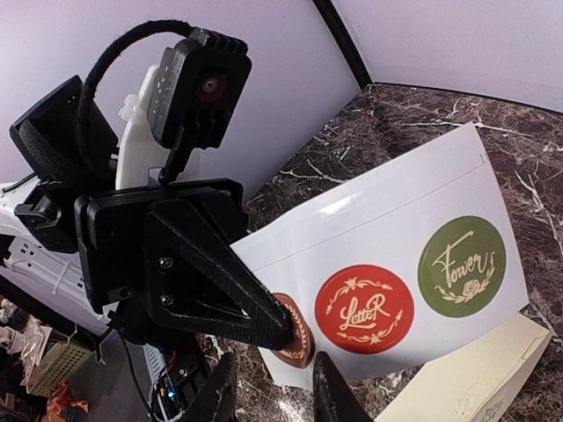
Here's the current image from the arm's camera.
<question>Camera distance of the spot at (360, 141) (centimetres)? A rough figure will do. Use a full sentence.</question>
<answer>Looking through the camera, the spot at (360, 141) is about 59 cm away.</answer>
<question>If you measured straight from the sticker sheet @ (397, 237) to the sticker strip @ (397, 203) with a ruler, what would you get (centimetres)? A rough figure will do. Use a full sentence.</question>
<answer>Taking depth into account, the sticker sheet @ (397, 237) and the sticker strip @ (397, 203) are 1 cm apart.</answer>
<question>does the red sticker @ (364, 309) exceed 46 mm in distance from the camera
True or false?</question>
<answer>true</answer>
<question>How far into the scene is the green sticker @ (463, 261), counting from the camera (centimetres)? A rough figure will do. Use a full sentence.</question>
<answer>The camera sees the green sticker @ (463, 261) at a depth of 8 cm.</answer>
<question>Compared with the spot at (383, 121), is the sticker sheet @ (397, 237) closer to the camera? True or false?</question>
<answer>true</answer>
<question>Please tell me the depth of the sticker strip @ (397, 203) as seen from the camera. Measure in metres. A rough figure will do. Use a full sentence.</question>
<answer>From the viewpoint of this photo, the sticker strip @ (397, 203) is 0.08 m away.</answer>
